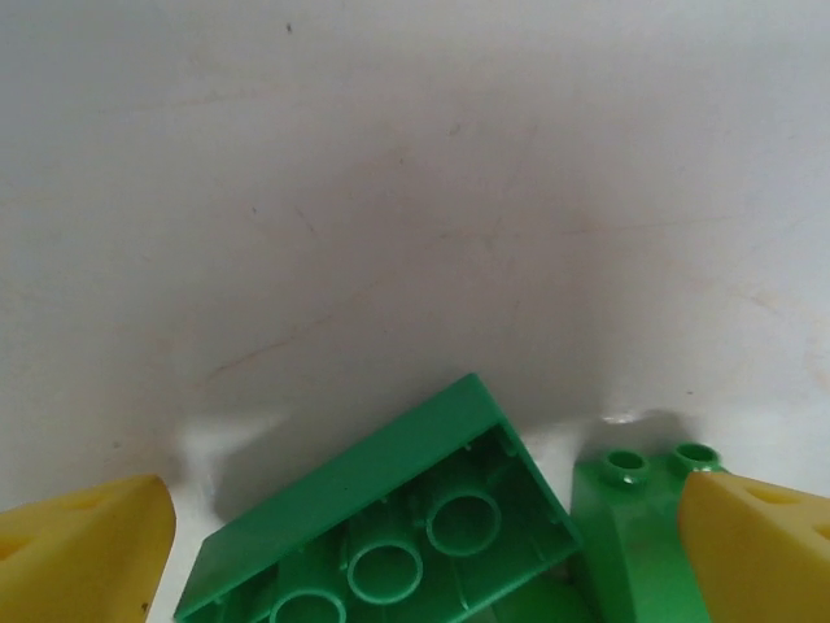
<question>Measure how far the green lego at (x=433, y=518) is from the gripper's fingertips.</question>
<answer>0.005 metres</answer>
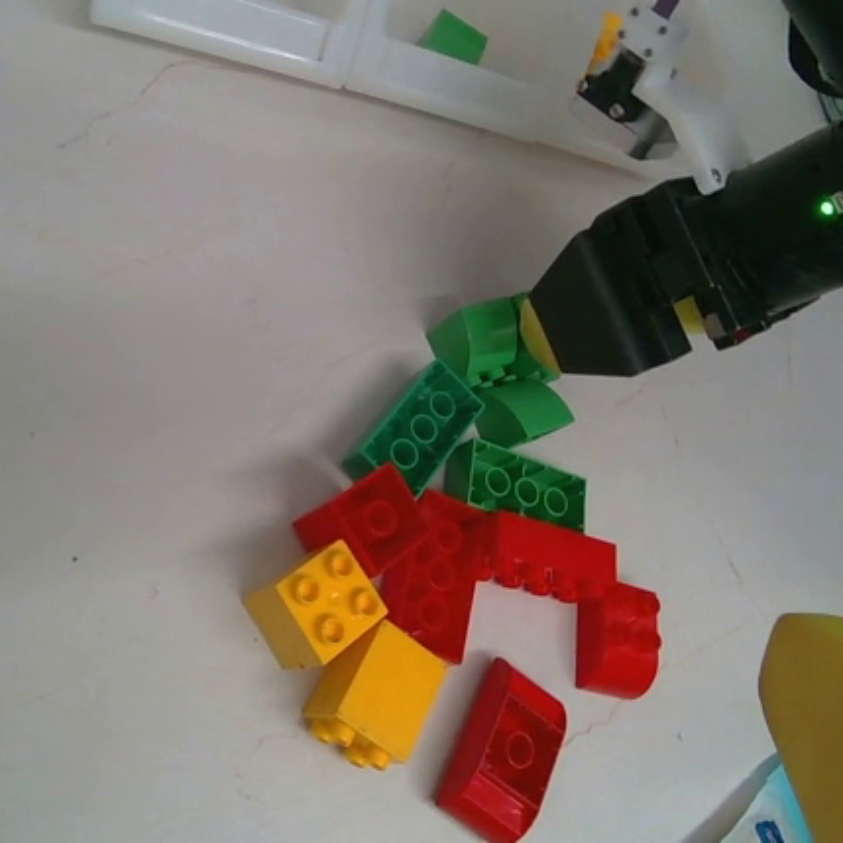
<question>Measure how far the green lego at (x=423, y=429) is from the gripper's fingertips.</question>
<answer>0.239 metres</answer>
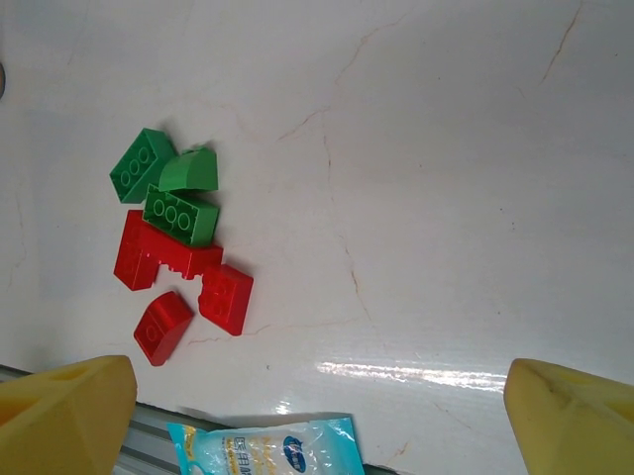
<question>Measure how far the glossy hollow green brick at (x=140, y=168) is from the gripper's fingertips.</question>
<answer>0.284 metres</answer>
